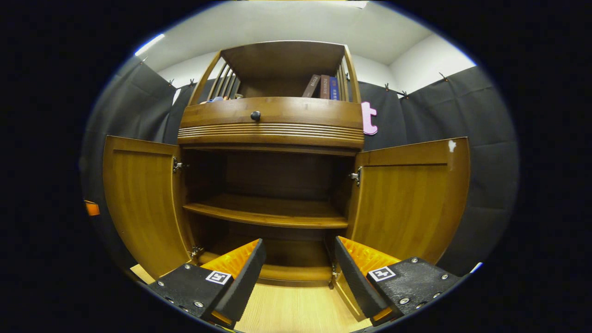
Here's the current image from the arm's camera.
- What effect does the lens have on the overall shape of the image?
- The lens produces a rounded, fisheye-like view surrounded by black borders.
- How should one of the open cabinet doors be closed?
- Push it gently around its hinges.
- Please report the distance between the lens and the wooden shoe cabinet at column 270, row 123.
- 14.4 inches
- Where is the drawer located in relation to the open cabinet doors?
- The drawer is located above the compartment with the open doors.
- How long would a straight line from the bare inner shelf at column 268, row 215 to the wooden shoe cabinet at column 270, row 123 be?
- 12.6 inches
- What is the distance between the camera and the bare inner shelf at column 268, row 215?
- 17.8 inches
